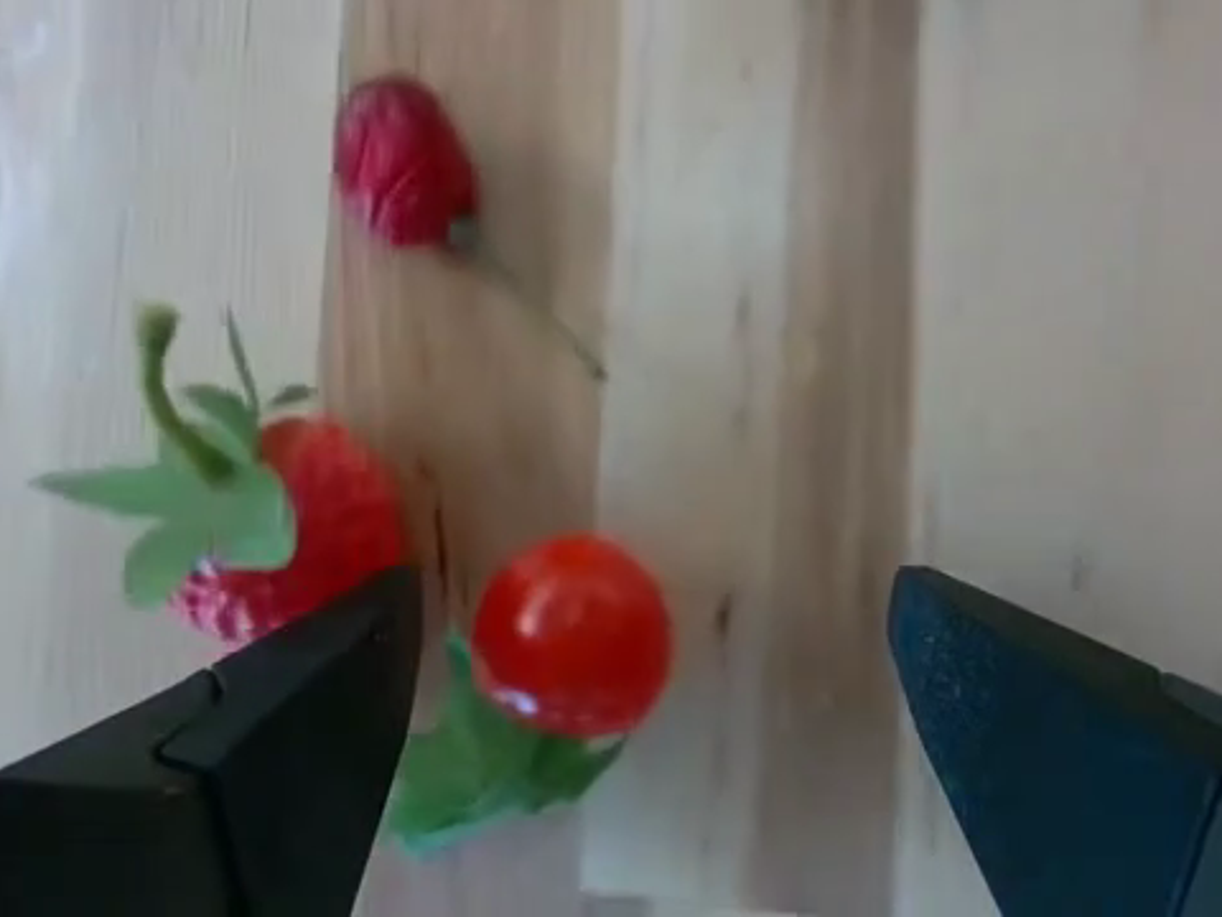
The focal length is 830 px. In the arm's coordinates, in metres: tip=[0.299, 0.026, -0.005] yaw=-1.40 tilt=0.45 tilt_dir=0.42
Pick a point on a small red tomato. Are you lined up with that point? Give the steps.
Small red tomato: at (571, 632)
Where the gripper would land: (675, 610)
Error right in the picture ≈ -0.013 m
Error up in the picture ≈ -0.002 m
Picture right, in the arm's axes = (cos(yaw), sin(yaw)) = (cos(-1.40), sin(-1.40)) = (0.170, -0.985)
Picture up, in the arm's axes = (-sin(yaw), cos(yaw)) = (0.985, 0.170)
Move = error right × picture right + error up × picture up = -0.013 × (0.170, -0.985) + (-0.002) × (0.985, 0.170) = (-0.004, 0.012) m
New position = tip + move = (0.299, 0.026) + (-0.004, 0.012) = (0.295, 0.038) m
Distance to move = √((-0.004)² + 0.012²) = 0.013 m
Lined up (within 0.02 m)? 0.013 < 0.02, so yes
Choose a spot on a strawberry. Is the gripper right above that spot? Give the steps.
Strawberry: at (288, 531)
Where the gripper would land: (675, 610)
Error right in the picture ≈ -0.047 m
Error up in the picture ≈ 0.011 m
Picture right, in the arm's axes = (cos(yaw), sin(yaw)) = (cos(-1.40), sin(-1.40)) = (0.170, -0.985)
Picture up, in the arm's axes = (-sin(yaw), cos(yaw)) = (0.985, 0.170)
Move = error right × picture right + error up × picture up = -0.047 × (0.170, -0.985) + 0.011 × (0.985, 0.170) = (0.003, 0.048) m
New position = tip + move = (0.299, 0.026) + (0.003, 0.048) = (0.302, 0.074) m
Distance to move = √(0.003² + 0.048²) = 0.048 m
Lined up (within 0.02 m)? 0.048 ≥ 0.02, so no
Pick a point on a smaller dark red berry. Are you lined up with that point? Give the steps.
Smaller dark red berry: at (403, 161)
Where the gripper would land: (675, 610)
Error right in the picture ≈ -0.035 m
Error up in the picture ≈ 0.061 m
Picture right, in the arm's axes = (cos(yaw), sin(yaw)) = (cos(-1.40), sin(-1.40)) = (0.170, -0.985)
Picture up, in the arm's axes = (-sin(yaw), cos(yaw)) = (0.985, 0.170)
Move = error right × picture right + error up × picture up = -0.035 × (0.170, -0.985) + 0.061 × (0.985, 0.170) = (0.054, 0.045) m
New position = tip + move = (0.299, 0.026) + (0.054, 0.045) = (0.353, 0.071) m
Distance to move = √(0.054² + 0.045²) = 0.070 m
Lined up (within 0.02 m)? 0.070 ≥ 0.02, so no
